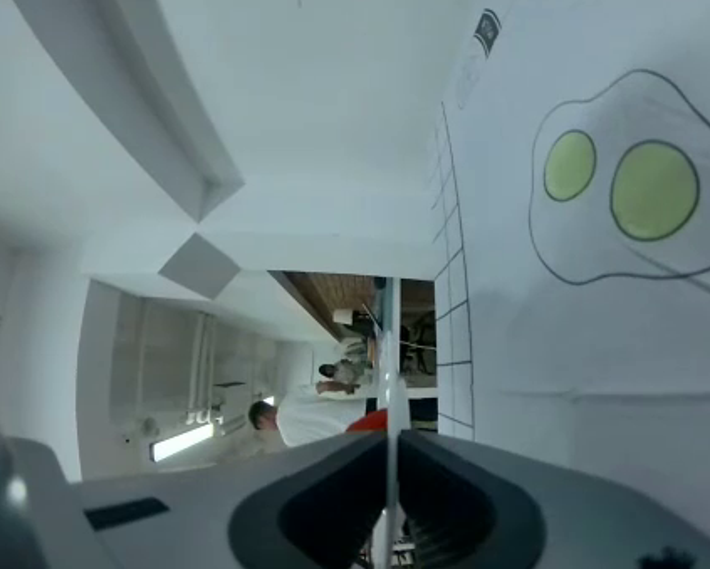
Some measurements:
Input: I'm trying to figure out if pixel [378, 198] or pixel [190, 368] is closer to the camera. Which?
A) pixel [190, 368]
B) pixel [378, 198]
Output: B
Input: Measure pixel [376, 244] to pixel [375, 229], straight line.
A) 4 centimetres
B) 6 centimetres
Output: B
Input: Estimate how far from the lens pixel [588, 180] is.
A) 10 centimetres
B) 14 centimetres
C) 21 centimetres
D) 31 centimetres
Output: A
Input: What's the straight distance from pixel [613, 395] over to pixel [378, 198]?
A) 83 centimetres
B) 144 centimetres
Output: A
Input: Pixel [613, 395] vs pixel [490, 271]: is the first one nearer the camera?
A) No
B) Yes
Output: B
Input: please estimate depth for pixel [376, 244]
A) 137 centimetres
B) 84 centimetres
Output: B
